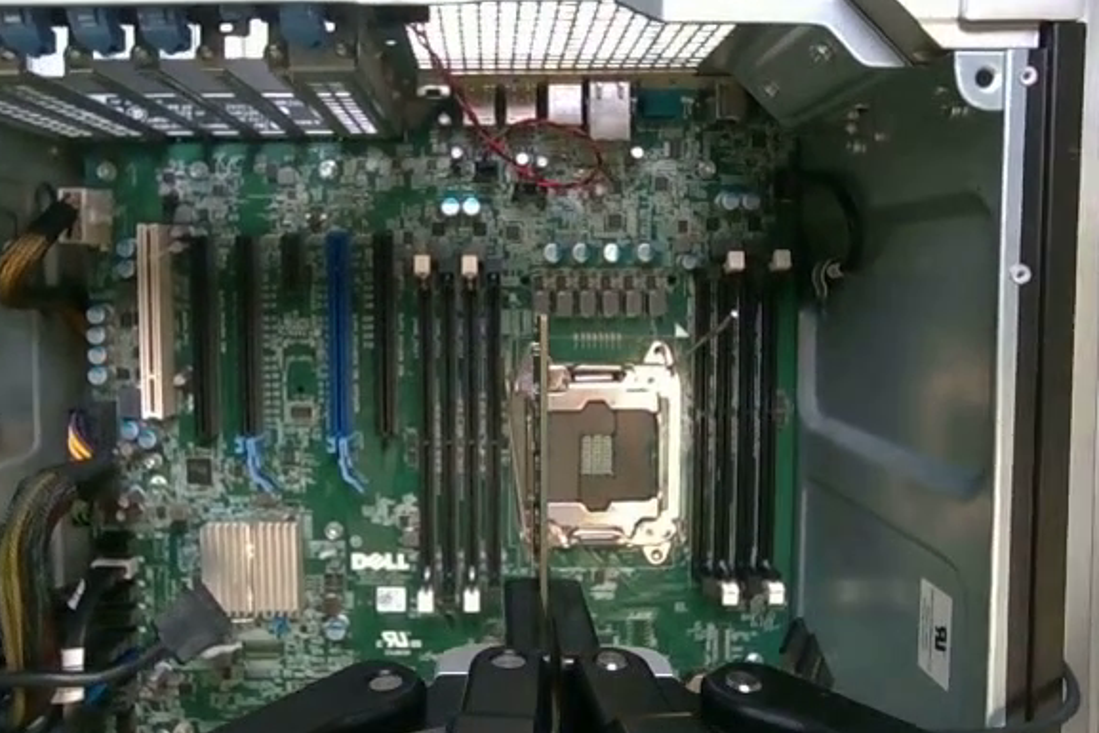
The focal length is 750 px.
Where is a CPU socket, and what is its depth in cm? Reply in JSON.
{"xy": [614, 469], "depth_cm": 34.4}
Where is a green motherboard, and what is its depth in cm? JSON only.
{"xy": [330, 301], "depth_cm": 33.7}
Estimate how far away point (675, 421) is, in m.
0.343
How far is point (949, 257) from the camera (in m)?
0.224
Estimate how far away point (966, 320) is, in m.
0.215
